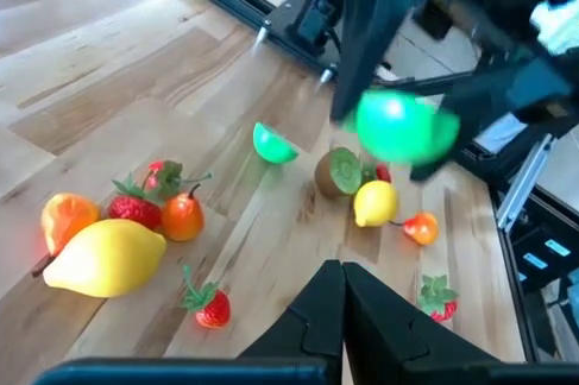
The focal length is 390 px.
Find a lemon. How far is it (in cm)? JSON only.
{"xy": [104, 265], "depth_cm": 20.1}
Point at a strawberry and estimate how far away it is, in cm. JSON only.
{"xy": [207, 301], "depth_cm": 23.7}
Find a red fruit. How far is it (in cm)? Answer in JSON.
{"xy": [381, 170], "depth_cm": 41.3}
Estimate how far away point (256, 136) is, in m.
0.359
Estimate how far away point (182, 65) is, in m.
0.409
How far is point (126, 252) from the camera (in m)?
0.209
